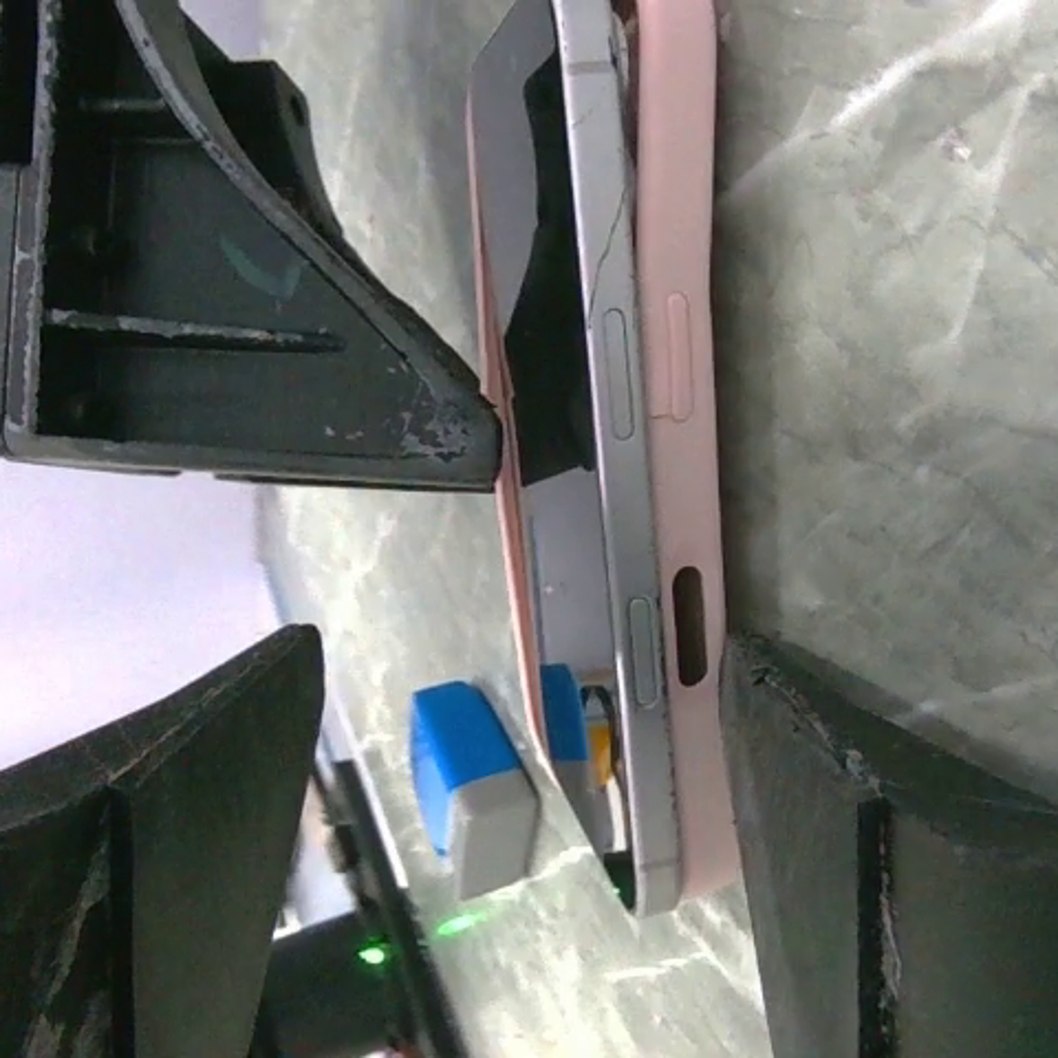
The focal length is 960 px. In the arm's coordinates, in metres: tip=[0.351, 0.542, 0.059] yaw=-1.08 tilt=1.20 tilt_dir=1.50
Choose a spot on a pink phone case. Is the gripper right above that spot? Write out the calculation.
Pink phone case: pixel (675, 76)
Going straight down, the gripper lands at: (585, 631)
Offset right in the picture ~ 0.002 m
Offset up in the picture ~ 0.082 m
Picture right, in the arm's axes = (cos(yaw), sin(yaw)) = (cos(-1.08), sin(-1.08)) = (0.471, -0.882)
Picture up, in the arm's axes = (-sin(yaw), cos(yaw)) = (0.882, 0.471)
Move = offset right * picture right + offset up * picture up = 0.002 * (0.471, -0.882) + 0.082 * (0.882, 0.471) = (0.073, 0.037) m
New position = tip + move = (0.351, 0.542) + (0.073, 0.037) = (0.424, 0.579) m
Length of the move = sqrt(0.073**2 + 0.037**2) = 0.082 m
Lined up (within 0.02 m)? 0.082 >= 0.02, so no
